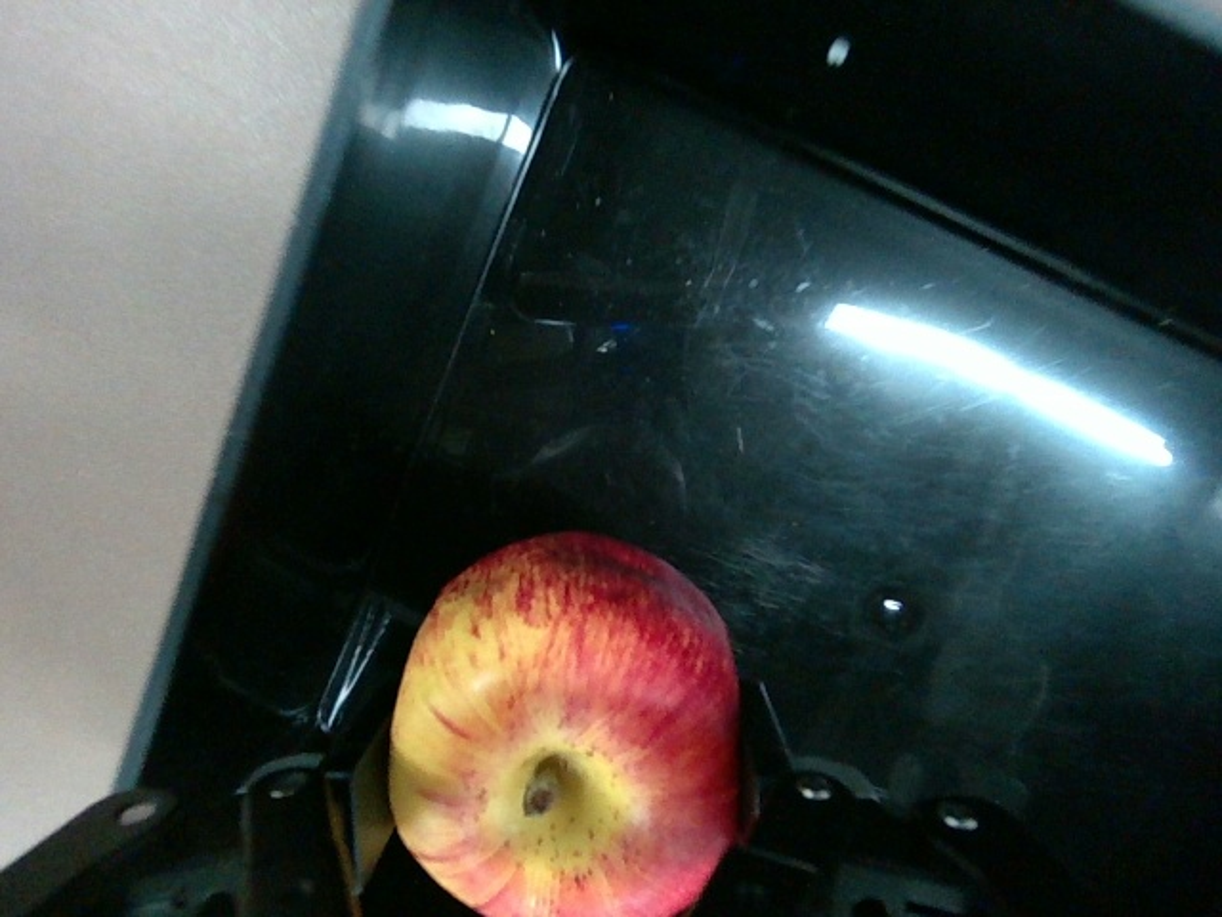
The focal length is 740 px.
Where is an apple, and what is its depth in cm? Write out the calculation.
Location: (566, 723)
Endpoints: (392, 725), (737, 725)
Apparent span = 737 - 392 = 345 px
Actual span: about 6.2 cm
Depth = focal length * actual span / apparent span = 740 * 6.2 / 345 = 13.3 cm
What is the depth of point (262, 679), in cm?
17.3
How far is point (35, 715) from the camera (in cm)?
23.9
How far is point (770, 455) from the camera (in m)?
0.213
